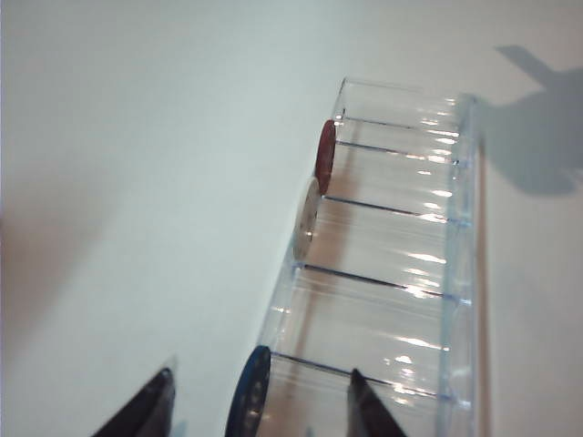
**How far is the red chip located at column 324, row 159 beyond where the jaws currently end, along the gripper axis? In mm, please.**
124 mm

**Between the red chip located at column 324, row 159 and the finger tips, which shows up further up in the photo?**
the red chip located at column 324, row 159

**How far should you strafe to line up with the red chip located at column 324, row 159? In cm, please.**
right by 2.0 cm

